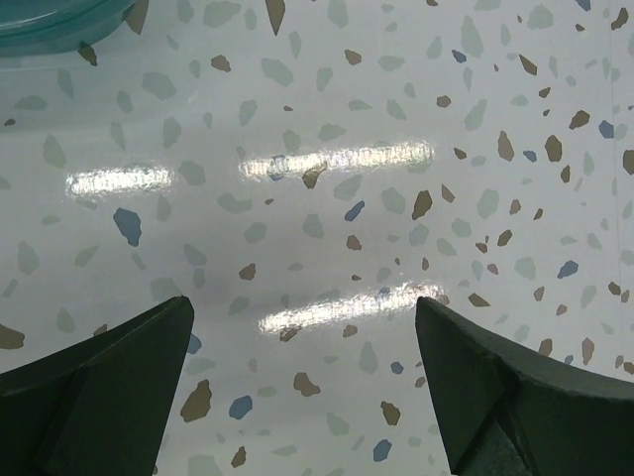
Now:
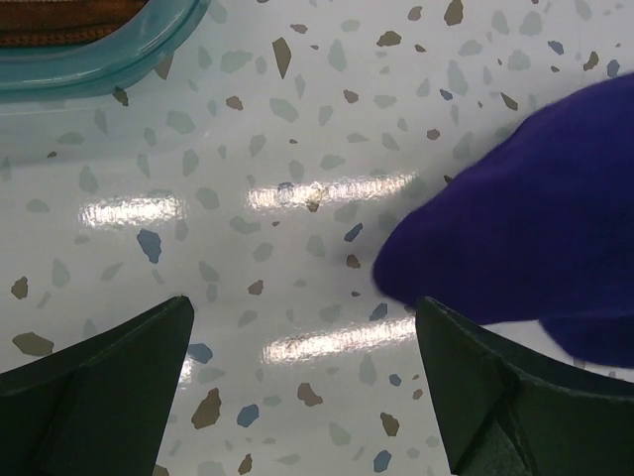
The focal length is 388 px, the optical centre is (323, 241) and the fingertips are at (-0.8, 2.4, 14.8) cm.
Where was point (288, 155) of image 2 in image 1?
[282, 124]
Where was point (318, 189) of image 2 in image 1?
[316, 163]
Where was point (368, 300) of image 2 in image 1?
[369, 285]
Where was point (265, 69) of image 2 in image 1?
[256, 24]
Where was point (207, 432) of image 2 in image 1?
[197, 425]
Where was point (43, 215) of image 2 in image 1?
[3, 192]
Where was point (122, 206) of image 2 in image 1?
[95, 182]
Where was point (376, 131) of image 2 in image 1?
[381, 97]
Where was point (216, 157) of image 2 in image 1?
[201, 126]
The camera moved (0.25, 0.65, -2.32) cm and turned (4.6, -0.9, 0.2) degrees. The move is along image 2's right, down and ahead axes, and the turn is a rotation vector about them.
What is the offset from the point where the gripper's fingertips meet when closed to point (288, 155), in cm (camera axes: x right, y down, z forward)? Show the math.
In image 1: (282, 124)
Lens distortion: small
Corrected for the turn = (282, 124) rotated by (-4.6, 0.9, -0.2) degrees = (289, 158)
Disparity in y = 158 - 155 = 3 px, too small to triangulate
Depth by eye ~ 25.5 cm
Right of the camera = (x - centre x) * depth / focal length = (288 - 323) * 25.5 / 388 = -2.3 cm
Down from the camera = (y - centre y) * depth / focal length = (155 - 241) * 25.5 / 388 = -5.7 cm
Offset = (right, down, depth) - fingertips = (-2.3, -5.7, 25.5) - (-0.8, 2.4, 14.8) = (-1.5, -8.1, 10.7) cm
Between the fingers? no
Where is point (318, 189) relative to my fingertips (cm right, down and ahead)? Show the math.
In image 1: (316, 163)
Lens distortion: small
Corrected for the turn = (316, 163) rotated by (-4.6, 0.9, -0.2) degrees = (322, 195)
Disparity in y = 195 - 189 = 6 px, too small to triangulate
Depth by eye ~ 25.9 cm
Right of the camera = (x - centre x) * depth / focal length = (318 - 323) * 25.9 / 388 = -0.3 cm
Down from the camera = (y - centre y) * depth / focal length = (189 - 241) * 25.9 / 388 = -3.5 cm
Offset = (right, down, depth) - fingertips = (-0.3, -3.5, 25.9) - (-0.8, 2.4, 14.8) = (0.5, -5.9, 11.1) cm
Between the fingers? no
